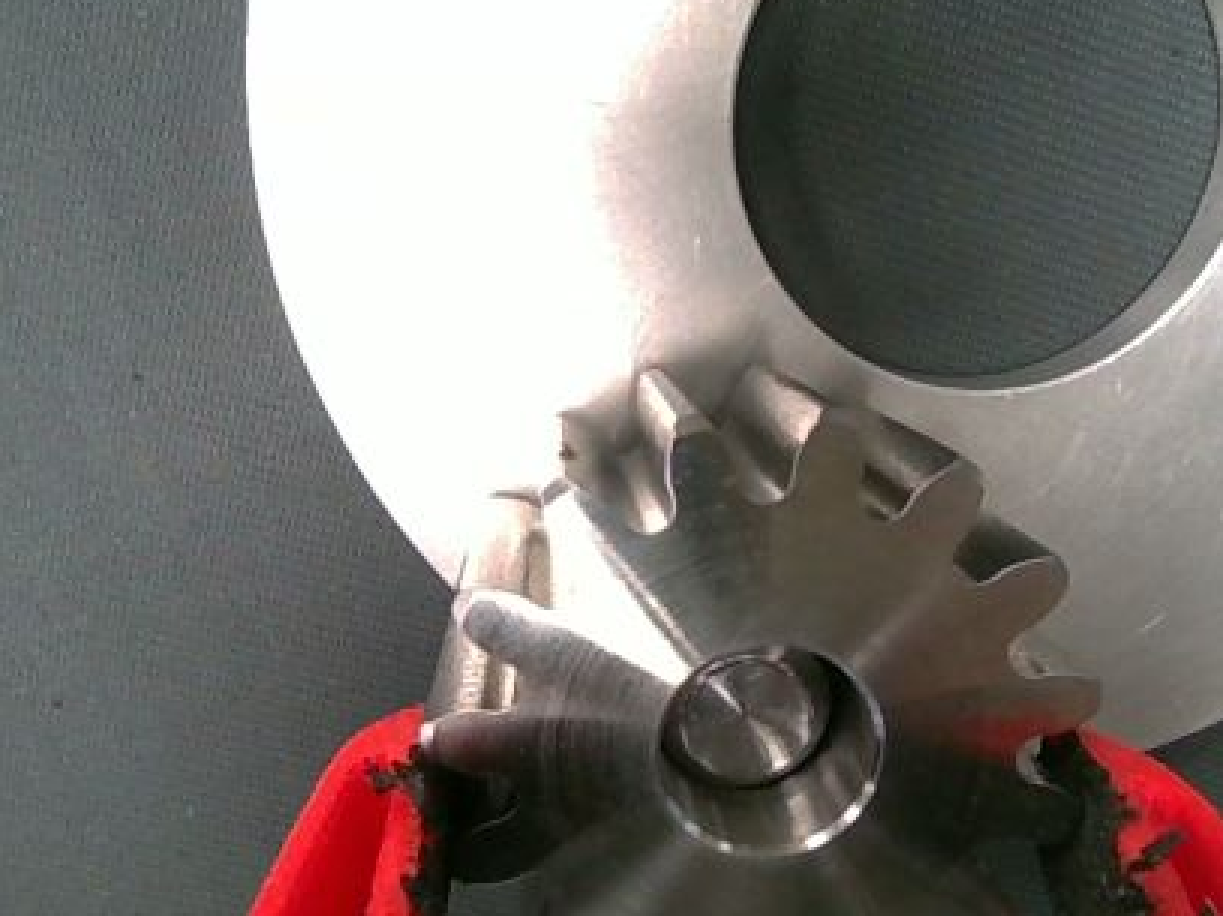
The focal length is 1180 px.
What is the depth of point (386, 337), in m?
0.111
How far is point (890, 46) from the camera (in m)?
0.115
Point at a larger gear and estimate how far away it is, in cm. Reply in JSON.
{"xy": [746, 698], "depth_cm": 8.5}
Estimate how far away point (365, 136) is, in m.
0.106
